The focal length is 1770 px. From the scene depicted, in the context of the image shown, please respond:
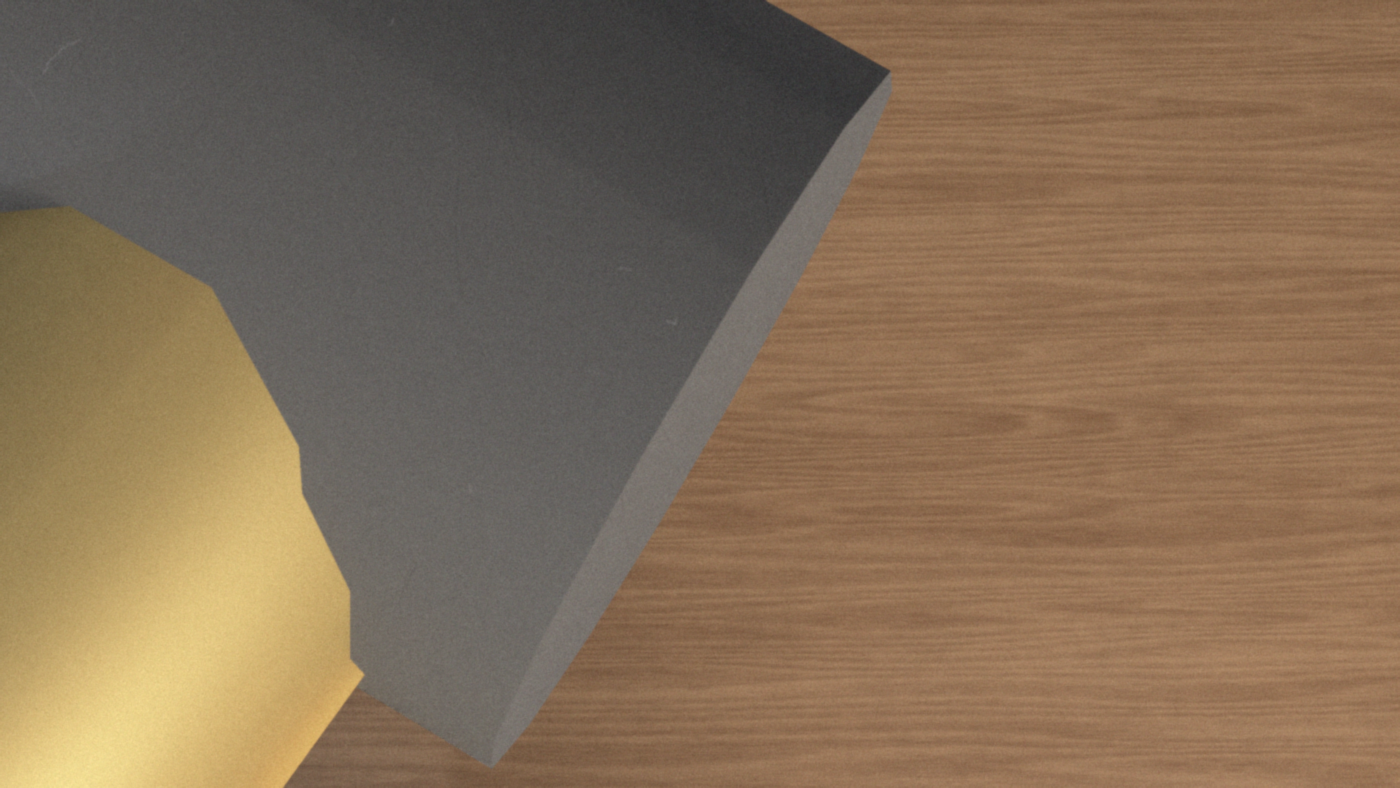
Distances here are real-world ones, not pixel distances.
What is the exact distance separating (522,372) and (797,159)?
32mm

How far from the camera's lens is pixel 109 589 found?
0.488 feet

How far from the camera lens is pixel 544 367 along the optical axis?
0.153 m

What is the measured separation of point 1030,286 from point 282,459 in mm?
1421

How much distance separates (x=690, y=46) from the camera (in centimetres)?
16.5

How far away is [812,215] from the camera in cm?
18.8

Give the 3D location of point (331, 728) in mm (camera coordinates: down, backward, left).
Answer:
(279, -1481, 308)

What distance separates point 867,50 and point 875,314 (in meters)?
0.237

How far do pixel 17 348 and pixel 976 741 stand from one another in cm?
139.4

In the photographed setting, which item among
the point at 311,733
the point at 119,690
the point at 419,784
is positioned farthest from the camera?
the point at 419,784

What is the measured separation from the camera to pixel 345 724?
58.34 inches

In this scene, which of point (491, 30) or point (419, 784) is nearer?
point (491, 30)

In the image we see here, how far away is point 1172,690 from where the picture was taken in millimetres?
1490

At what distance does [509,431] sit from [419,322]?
0.040 ft

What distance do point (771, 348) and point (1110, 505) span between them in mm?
318

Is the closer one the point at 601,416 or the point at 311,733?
the point at 601,416

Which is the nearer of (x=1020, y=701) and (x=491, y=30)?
(x=491, y=30)

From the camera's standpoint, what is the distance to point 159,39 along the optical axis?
157 mm

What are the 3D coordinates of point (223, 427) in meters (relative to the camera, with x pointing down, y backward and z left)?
(0.003, -0.155, 0.042)

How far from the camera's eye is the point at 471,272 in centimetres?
15.4

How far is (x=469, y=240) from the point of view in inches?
6.07

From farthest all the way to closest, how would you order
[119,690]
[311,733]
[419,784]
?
1. [419,784]
2. [311,733]
3. [119,690]

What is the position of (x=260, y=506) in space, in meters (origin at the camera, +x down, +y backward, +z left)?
(0.010, -0.156, 0.039)
